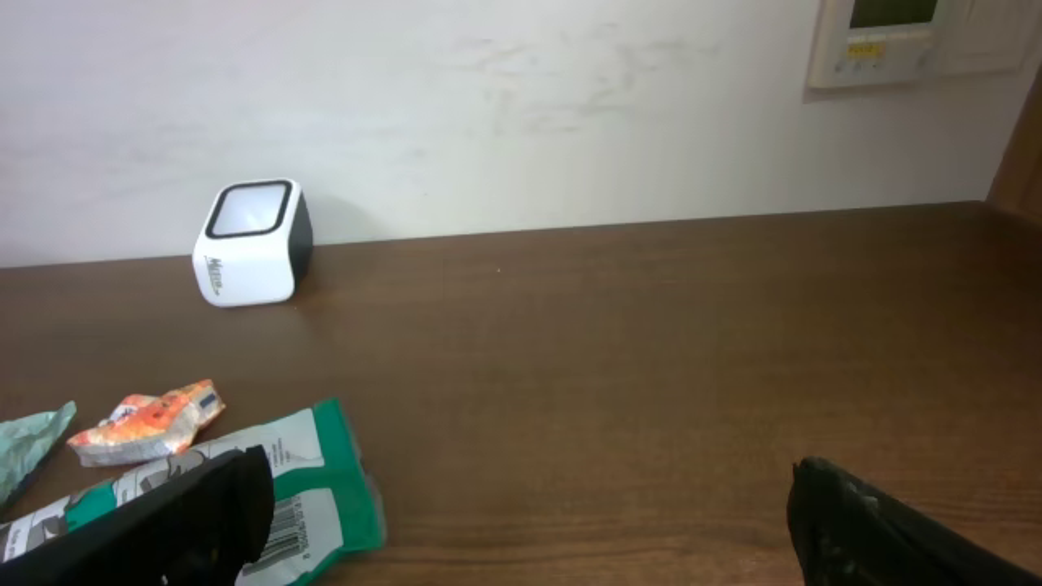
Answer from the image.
Width of the scanner greater than 300 millimetres?
A: Yes
B: No
-> B
Which one is more in the foreground, the green package or the scanner?
A: the green package
B: the scanner
-> A
how far the wall panel at (904,41) from the green package at (302,490)
A: 656 millimetres
B: 184 millimetres
C: 1241 millimetres
D: 347 millimetres
-> A
what is distance of the wall panel to the camera
A: 517 millimetres
B: 854 millimetres
C: 1412 millimetres
D: 2335 millimetres
-> A
